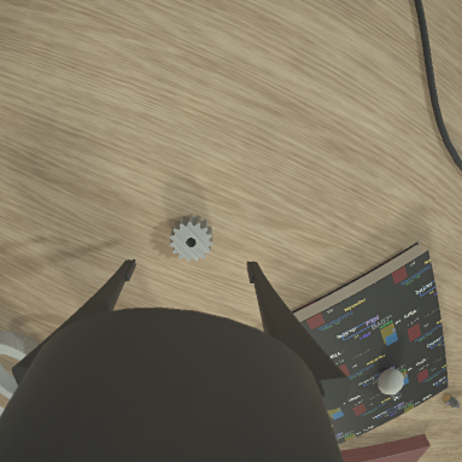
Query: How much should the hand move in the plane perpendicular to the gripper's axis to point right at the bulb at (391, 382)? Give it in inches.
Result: Jog 7.6 inches to the right and 6.8 inches down.
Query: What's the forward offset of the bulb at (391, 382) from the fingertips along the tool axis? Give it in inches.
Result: 2.0 inches or so.
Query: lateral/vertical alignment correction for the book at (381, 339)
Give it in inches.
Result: 7.1 inches to the right and 5.0 inches down should do it.
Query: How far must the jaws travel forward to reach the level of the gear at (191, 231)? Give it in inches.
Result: Close to 2.9 inches.
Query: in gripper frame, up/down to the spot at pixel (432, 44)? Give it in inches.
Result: Offset is 5.9 inches up.
